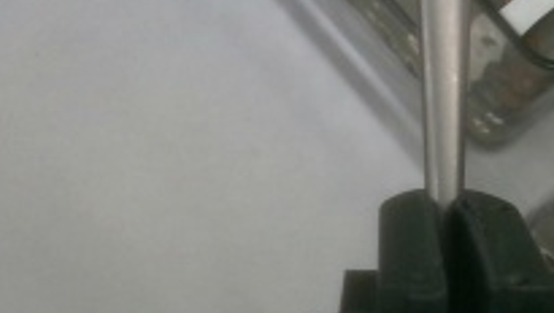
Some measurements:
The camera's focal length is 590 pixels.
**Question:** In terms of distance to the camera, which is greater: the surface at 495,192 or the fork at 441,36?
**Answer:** Looking at the surface at 495,192 and the fork at 441,36, the one further back is the surface at 495,192.

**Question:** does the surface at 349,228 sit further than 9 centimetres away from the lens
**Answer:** Yes

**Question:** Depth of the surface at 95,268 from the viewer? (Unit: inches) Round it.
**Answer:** Looking through the camera, the surface at 95,268 is about 9 inches away.

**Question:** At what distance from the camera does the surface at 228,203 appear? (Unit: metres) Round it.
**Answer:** The surface at 228,203 lies at roughly 0.22 metres from the camera.

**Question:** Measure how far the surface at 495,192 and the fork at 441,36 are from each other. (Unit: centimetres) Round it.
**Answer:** distance from the surface at 495,192 to the fork at 441,36 is roughly 15 centimetres

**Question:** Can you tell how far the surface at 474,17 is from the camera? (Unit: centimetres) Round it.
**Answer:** The surface at 474,17 appears at a camera distance of 16 centimetres.

